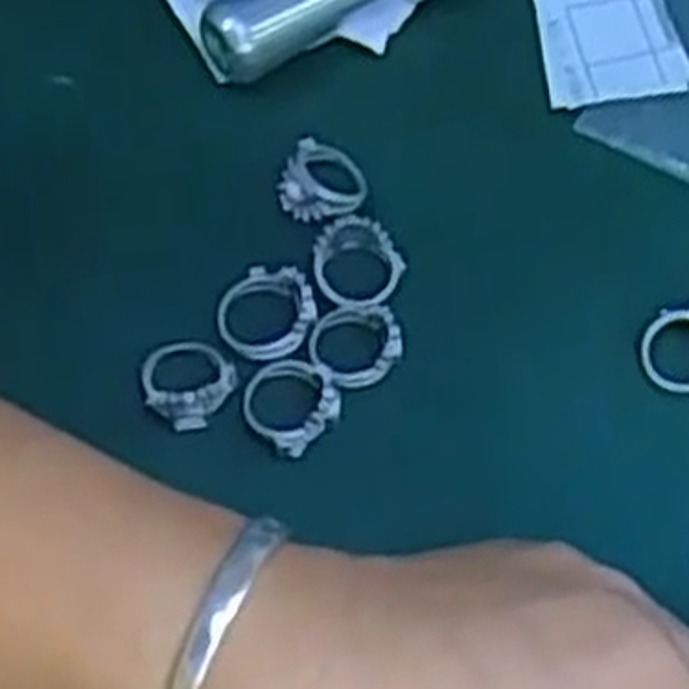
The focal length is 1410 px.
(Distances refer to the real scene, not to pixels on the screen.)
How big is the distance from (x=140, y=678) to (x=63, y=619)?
1.7 centimetres

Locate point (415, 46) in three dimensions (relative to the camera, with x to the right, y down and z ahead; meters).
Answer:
(0.020, -0.082, 0.394)

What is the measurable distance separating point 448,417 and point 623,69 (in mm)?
112

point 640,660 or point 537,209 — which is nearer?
point 640,660

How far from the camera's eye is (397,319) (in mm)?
344

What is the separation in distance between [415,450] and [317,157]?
8.4 centimetres

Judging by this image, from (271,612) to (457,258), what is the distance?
0.440ft

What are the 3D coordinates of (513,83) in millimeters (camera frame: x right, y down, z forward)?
(45, -70, 381)

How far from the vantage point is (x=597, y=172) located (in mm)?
373

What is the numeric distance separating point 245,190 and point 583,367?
0.098 metres

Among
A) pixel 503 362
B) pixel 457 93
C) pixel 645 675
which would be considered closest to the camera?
pixel 645 675

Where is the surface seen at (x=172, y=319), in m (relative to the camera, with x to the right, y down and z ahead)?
(-0.042, -0.006, 0.345)

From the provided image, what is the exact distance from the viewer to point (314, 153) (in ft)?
1.205

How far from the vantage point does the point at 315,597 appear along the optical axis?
254 mm

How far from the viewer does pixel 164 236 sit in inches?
14.49

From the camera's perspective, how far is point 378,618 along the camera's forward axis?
0.824 ft

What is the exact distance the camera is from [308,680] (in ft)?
0.786

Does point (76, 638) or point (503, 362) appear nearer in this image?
point (76, 638)

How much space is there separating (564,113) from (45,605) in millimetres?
201

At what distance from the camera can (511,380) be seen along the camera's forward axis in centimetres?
34.3

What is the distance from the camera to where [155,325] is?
1.133ft

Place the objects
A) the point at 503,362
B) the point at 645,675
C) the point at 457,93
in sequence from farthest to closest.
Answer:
the point at 457,93 → the point at 503,362 → the point at 645,675
